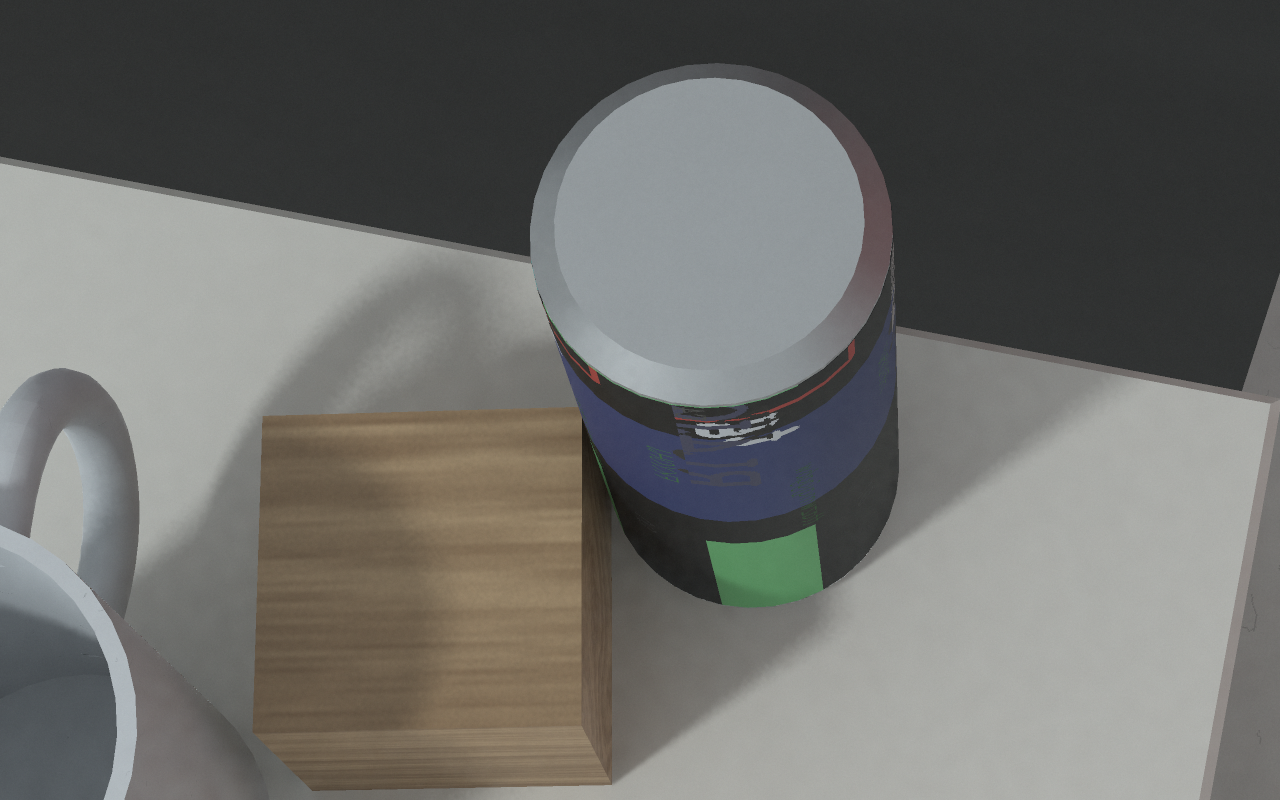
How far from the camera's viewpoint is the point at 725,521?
1.711 ft

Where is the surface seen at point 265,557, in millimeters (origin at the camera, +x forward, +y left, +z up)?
(538, 63, -26)

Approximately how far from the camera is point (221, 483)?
600mm

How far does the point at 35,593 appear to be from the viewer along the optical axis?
1.712 ft

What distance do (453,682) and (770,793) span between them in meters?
0.07

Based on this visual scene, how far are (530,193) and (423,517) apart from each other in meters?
0.49

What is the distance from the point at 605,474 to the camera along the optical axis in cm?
54.4

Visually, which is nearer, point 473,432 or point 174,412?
point 473,432

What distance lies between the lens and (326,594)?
53.5 cm

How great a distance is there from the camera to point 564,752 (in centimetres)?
54.7

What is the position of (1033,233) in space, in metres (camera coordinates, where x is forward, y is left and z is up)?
(0.950, -0.116, 0.049)

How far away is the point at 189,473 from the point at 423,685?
0.09 m

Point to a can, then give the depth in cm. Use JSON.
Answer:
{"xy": [728, 326], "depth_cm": 45.9}

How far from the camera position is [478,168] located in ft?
3.30

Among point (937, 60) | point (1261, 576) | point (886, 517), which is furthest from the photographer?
point (1261, 576)

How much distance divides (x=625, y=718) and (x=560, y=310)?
0.14m

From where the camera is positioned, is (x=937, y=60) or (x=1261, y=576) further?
(x=1261, y=576)

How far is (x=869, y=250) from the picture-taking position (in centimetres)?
46.2
